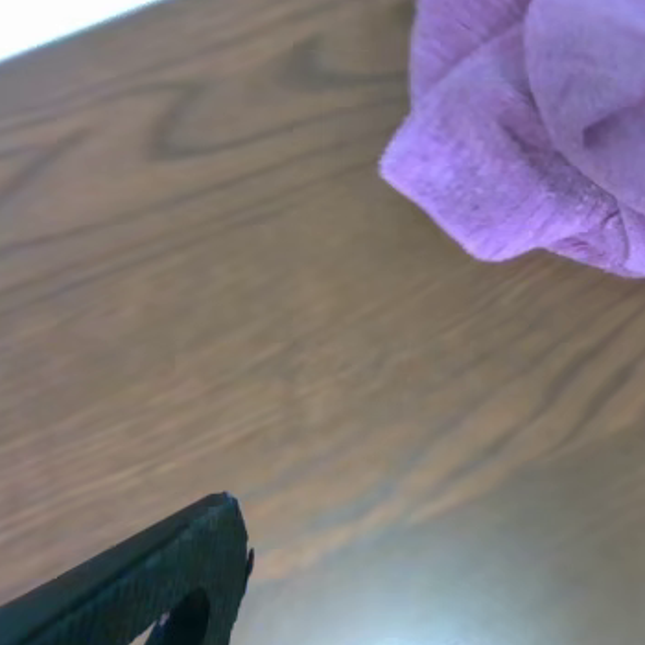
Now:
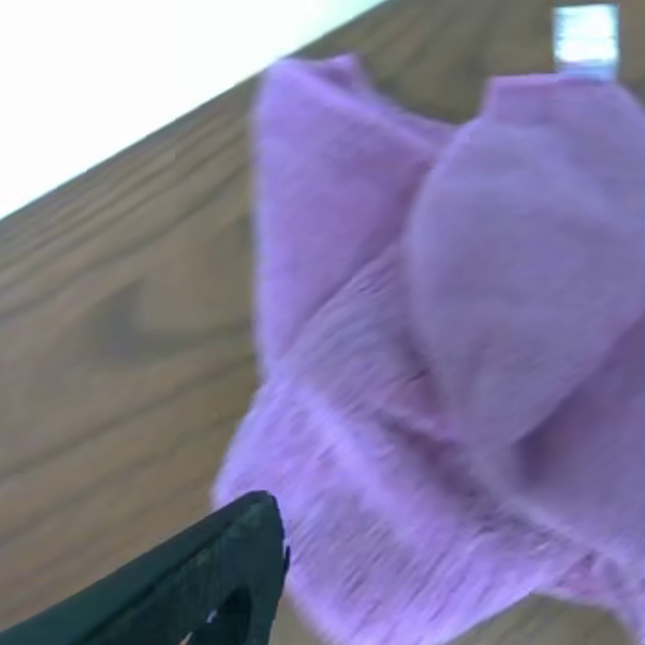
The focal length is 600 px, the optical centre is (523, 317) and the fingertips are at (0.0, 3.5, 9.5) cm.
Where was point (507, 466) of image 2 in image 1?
[576, 138]
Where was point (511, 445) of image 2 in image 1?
[582, 129]
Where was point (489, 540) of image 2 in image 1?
[552, 196]
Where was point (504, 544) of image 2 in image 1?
[559, 201]
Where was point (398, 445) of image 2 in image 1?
[507, 137]
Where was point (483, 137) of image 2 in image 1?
out of view
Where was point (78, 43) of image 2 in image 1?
out of view
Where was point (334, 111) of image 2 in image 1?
out of view
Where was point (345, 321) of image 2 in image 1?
[479, 67]
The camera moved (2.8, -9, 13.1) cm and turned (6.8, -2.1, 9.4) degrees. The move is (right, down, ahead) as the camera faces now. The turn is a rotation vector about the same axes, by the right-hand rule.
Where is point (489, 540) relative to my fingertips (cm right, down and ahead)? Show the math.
In image 1: (552, 196)
Lens distortion: small
Without the rotation = (552, 196) rotated by (-6.8, 2.1, -9.4) degrees = (559, 263)
Shift in y = 263 − 540 = -277 px
Pixels from centre = 263 − 317 = -54 px
Depth = (focal length × move down − pixels from centre × move ahead) ÷ shift = (600 × (-9) − (-54) × 13.1) ÷ (-277) = (-5400 − (-707.4)) ÷ (-277) = -4692.6 ÷ (-277) = 16.9 cm
Right of the camera = (x − centre x) × depth ÷ focal length = (489 − 523) × 16.9 ÷ 600 = -1.0 cm
Down from the camera = (y − centre y) × depth ÷ focal length = (540 − 317) × 16.9 ÷ 600 = 6.3 cm
From the fingertips = (right, down, depth) − fingertips = (-1.0, 6.3, 16.9) − (0.0, 3.5, 9.5) = (-1.0, 2.8, 7.4) cm
Between the fingers? no
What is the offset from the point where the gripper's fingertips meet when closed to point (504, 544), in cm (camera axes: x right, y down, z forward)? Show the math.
In image 1: (559, 201)
Lens distortion: small
Without the rotation = (559, 201) rotated by (-6.8, 2.1, -9.4) degrees = (567, 267)
Shift in y = 267 − 544 = -277 px
Pixels from centre = 267 − 317 = -50 px
Depth = (focal length × move down − pixels from centre × move ahead) ÷ shift = (600 × (-9) − (-50) × 13.1) ÷ (-277) = (-5400 − (-655)) ÷ (-277) = -4745 ÷ (-277) = 17.1 cm
Right of the camera = (x − centre x) × depth ÷ focal length = (504 − 523) × 17.1 ÷ 600 = -0.5 cm
Down from the camera = (y − centre y) × depth ÷ focal length = (544 − 317) × 17.1 ÷ 600 = 6.5 cm
From the fingertips = (right, down, depth) − fingertips = (-0.5, 6.5, 17.1) − (0.0, 3.5, 9.5) = (-0.5, 3.0, 7.6) cm
Between the fingers? no
